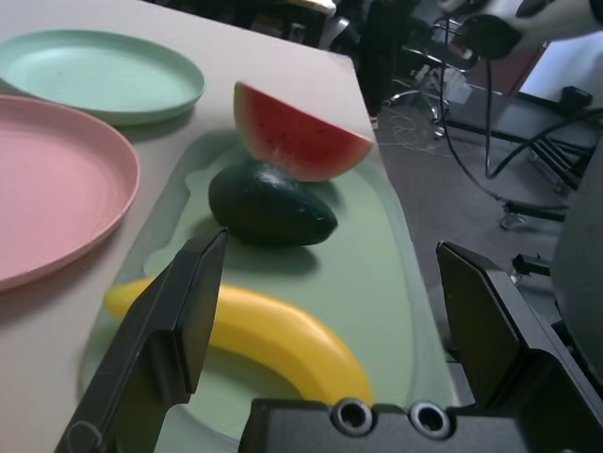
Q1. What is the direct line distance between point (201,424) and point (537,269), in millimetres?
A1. 1840 millimetres.

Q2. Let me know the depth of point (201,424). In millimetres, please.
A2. 183 millimetres.

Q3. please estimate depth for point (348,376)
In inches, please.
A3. 7.1 inches.

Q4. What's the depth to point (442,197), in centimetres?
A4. 206.9 centimetres.

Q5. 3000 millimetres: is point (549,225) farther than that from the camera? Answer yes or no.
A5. No.

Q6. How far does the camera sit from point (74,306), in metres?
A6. 0.215 metres.

